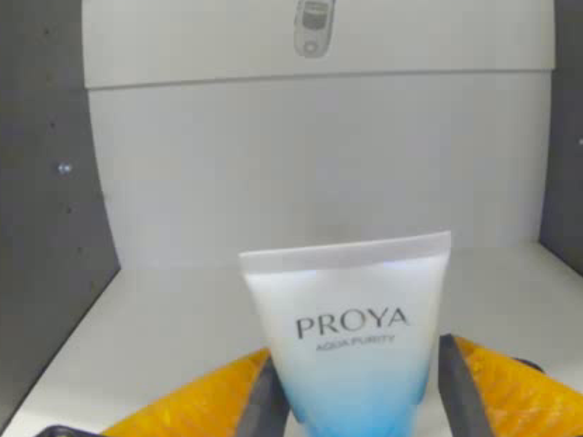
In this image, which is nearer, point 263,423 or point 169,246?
point 263,423

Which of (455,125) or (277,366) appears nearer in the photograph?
(277,366)

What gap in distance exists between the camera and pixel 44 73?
0.253 m

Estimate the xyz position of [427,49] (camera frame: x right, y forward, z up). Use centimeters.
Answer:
(10.0, 30.0, 14.1)

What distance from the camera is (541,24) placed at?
286 mm

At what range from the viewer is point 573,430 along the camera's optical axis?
0.079 metres

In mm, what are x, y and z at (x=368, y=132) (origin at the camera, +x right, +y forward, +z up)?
(57, 325, 72)

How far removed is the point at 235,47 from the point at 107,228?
19.7 centimetres

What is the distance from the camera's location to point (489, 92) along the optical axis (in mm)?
312

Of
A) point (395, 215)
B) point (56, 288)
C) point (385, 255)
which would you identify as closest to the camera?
point (385, 255)

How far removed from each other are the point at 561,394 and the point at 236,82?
0.965 ft

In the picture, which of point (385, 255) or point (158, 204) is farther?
point (158, 204)

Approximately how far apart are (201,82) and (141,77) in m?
0.048

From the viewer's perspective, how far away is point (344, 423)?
12.5cm

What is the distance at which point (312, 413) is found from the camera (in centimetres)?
12.7

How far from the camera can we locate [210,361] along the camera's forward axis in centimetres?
25.1

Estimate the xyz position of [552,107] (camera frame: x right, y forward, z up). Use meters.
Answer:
(0.201, 0.294, 0.091)

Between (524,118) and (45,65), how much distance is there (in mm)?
363

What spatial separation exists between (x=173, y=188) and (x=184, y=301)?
3.86 inches

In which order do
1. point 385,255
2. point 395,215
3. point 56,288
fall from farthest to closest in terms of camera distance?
point 395,215 > point 56,288 > point 385,255

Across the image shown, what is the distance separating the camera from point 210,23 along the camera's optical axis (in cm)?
29.5

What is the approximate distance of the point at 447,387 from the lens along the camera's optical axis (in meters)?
0.128

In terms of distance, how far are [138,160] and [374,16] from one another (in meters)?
0.220
